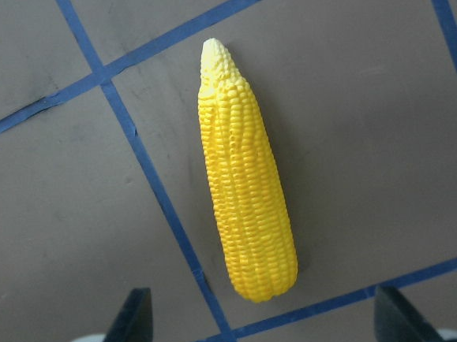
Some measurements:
tool tip to the corn ... 0.090 metres
